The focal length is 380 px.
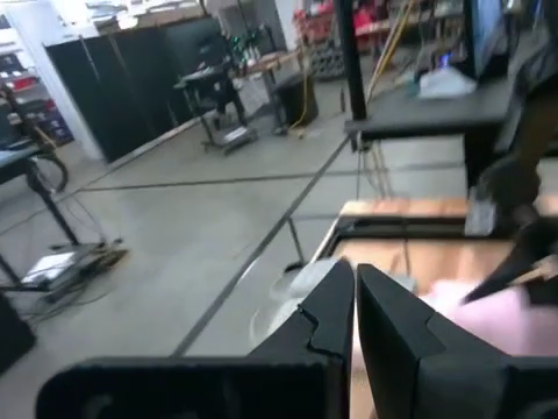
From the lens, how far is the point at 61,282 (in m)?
3.184

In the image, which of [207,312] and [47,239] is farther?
[47,239]

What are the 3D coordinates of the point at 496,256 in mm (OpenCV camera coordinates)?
(419, 90, 681)

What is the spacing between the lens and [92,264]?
3.306 meters

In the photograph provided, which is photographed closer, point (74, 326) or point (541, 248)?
point (541, 248)

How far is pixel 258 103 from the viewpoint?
5697 mm

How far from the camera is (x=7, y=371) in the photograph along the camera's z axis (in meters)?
2.466

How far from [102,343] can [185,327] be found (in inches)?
21.89

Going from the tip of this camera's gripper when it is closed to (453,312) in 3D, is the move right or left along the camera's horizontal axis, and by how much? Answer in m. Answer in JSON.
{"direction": "right", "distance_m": 0.132}

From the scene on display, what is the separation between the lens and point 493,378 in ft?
0.112

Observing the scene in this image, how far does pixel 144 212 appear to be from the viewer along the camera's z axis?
13.955ft

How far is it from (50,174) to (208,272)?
148.2 centimetres

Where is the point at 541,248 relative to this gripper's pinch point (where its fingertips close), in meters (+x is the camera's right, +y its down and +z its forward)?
(0.182, 0.010, 0.164)

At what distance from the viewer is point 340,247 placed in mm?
876

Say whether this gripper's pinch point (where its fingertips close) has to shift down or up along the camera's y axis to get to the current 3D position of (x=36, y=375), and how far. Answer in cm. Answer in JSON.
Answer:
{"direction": "down", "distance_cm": 96.8}

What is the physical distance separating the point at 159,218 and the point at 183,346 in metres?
2.007

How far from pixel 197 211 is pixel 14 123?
1.597m

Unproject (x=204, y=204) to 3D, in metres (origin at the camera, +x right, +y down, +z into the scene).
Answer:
(-0.766, -0.055, 4.026)

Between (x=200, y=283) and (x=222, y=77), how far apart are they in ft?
11.776

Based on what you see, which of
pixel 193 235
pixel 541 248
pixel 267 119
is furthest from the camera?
pixel 267 119

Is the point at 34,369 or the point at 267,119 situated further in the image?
the point at 267,119

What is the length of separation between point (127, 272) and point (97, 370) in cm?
343.9

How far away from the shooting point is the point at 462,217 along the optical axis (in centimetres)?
81.4

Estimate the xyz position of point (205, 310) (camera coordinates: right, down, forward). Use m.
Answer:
(-0.465, 0.643, 2.465)

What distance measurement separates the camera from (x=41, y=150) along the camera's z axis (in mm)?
2938

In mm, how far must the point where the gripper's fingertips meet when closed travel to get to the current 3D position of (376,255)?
727

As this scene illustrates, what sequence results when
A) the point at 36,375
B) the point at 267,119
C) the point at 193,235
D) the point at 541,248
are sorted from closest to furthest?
the point at 541,248 < the point at 36,375 < the point at 193,235 < the point at 267,119
